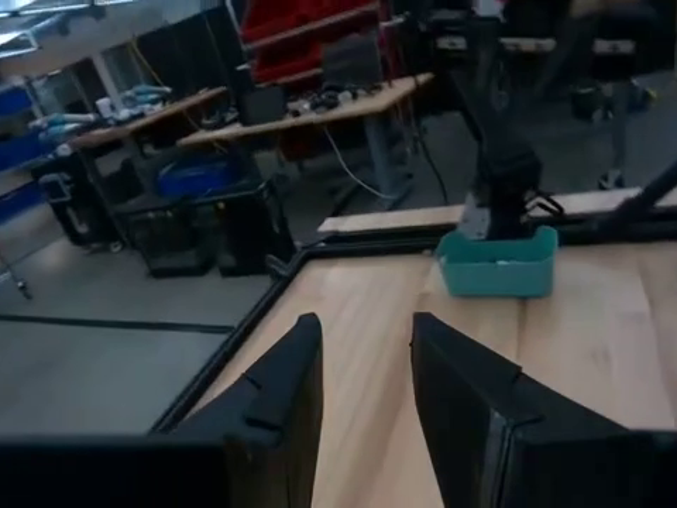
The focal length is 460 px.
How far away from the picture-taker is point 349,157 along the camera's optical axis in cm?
341.8

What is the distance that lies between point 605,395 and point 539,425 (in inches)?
18.71

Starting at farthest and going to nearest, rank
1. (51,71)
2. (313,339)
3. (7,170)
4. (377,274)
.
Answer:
1. (51,71)
2. (7,170)
3. (377,274)
4. (313,339)

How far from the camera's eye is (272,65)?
3.785 m

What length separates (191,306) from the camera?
2.718m

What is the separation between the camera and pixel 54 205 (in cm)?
398.6

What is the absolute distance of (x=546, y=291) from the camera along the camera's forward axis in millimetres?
604

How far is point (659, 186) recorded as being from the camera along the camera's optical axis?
2.055ft

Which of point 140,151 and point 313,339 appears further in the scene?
point 140,151

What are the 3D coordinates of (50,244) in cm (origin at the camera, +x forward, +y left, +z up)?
(468.3, 307.1, 9.8)

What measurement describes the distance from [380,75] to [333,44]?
52.5cm

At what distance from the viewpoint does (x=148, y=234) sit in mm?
3122

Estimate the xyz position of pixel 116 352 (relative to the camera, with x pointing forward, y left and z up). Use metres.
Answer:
(2.470, 1.239, -0.546)

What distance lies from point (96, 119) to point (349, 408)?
403.8cm

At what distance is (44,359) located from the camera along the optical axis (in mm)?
2611

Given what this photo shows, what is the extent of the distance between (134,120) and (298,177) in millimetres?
1479

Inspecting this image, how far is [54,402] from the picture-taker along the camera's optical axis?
2.182 meters

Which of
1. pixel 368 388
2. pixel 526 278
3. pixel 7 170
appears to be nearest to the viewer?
pixel 368 388

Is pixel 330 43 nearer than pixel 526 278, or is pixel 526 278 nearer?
pixel 526 278

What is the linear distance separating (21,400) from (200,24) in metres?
3.432

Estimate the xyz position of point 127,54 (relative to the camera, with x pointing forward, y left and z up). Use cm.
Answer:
(434.5, 206.0, 194.7)

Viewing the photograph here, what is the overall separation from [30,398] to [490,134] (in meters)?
2.596

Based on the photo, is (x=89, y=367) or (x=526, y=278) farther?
(x=89, y=367)
